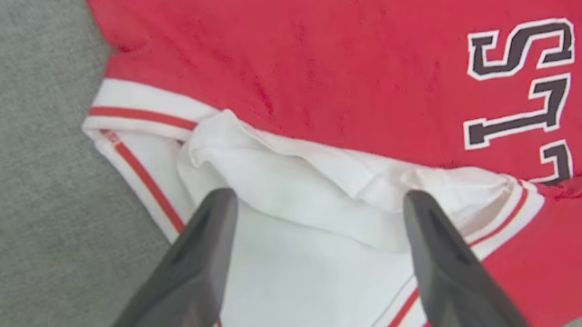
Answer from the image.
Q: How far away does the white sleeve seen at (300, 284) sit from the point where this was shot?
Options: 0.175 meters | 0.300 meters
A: 0.175 meters
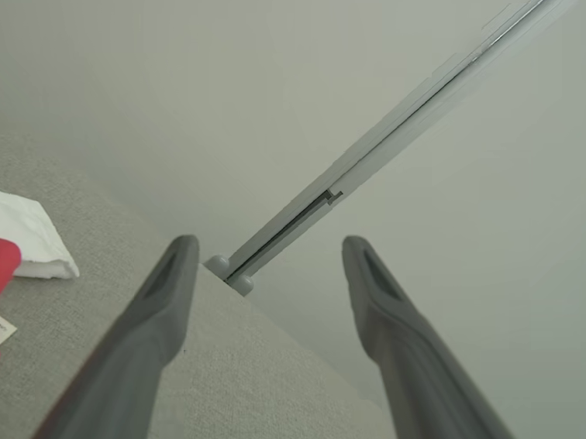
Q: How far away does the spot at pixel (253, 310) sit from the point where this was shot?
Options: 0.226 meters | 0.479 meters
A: 0.479 meters
